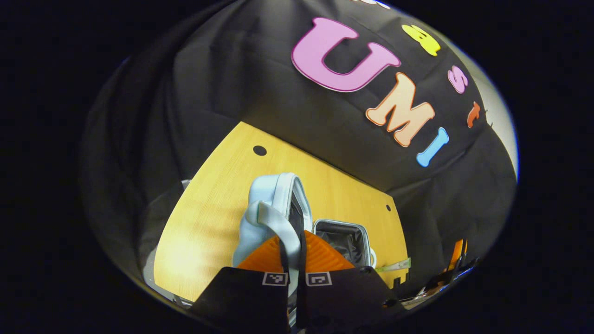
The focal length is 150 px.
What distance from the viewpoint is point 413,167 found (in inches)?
26.52

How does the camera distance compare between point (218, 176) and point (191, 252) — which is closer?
point (191, 252)

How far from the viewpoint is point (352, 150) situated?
0.635 meters

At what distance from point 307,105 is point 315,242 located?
20.01 inches

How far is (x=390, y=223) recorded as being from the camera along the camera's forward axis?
674mm

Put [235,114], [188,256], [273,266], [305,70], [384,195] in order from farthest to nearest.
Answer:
[384,195] → [235,114] → [305,70] → [188,256] → [273,266]

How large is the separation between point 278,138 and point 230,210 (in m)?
0.419

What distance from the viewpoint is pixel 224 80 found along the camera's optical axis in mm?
413

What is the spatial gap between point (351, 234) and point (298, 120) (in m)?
0.512

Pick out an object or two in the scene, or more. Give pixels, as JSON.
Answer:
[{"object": "suitcase", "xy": [264, 208]}]

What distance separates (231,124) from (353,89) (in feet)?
1.717

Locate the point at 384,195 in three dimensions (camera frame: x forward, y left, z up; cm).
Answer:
(83.8, -56.9, -17.8)

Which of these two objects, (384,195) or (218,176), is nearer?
(218,176)

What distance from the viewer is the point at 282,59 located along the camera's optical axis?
1.159 feet

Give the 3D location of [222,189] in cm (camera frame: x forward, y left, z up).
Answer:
(37.5, 20.6, -5.7)

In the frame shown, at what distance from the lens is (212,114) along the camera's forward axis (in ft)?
1.752

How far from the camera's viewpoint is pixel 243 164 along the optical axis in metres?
0.467

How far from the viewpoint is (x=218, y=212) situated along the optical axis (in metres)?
0.325
